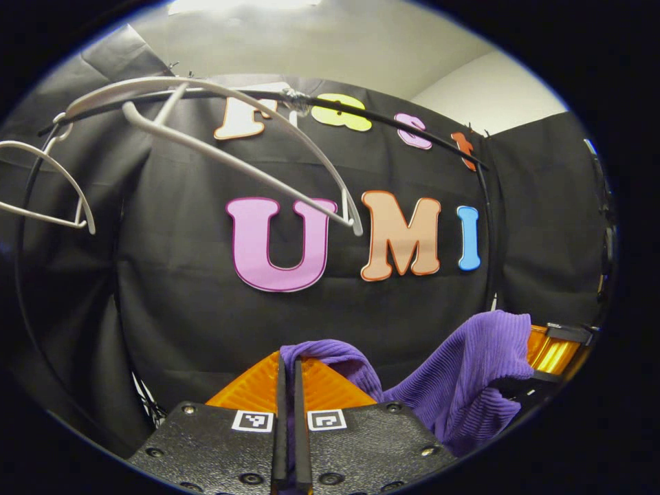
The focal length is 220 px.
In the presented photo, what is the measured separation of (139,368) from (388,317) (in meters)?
0.77

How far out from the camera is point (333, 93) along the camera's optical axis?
684 millimetres

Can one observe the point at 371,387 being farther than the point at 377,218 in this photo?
No

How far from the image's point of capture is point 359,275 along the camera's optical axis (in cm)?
60.3

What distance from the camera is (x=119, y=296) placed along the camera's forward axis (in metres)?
0.38

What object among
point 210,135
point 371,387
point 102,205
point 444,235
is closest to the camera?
point 371,387

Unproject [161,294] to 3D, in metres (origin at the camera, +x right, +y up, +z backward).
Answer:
(-0.427, -0.140, -0.430)

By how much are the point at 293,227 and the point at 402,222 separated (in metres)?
0.33

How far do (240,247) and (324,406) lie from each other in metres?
0.53

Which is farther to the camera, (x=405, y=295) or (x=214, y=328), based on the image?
(x=405, y=295)

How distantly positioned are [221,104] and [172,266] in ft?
2.17

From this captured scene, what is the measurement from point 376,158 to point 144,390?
1135mm

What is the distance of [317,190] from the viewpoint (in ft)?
1.99

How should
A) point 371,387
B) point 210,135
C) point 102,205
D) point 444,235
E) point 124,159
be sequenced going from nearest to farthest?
point 371,387 < point 102,205 < point 124,159 < point 210,135 < point 444,235

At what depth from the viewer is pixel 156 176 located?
0.47 metres

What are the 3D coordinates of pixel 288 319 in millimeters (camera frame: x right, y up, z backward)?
(-104, -216, -542)

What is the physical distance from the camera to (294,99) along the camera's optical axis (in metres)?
0.21

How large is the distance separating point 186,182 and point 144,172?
155 millimetres

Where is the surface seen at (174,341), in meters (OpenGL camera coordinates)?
(-0.391, -0.283, -0.415)

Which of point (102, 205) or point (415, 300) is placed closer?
point (102, 205)

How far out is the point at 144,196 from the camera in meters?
0.44

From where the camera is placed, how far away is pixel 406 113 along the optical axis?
2.554 feet

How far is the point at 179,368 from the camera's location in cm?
39.9
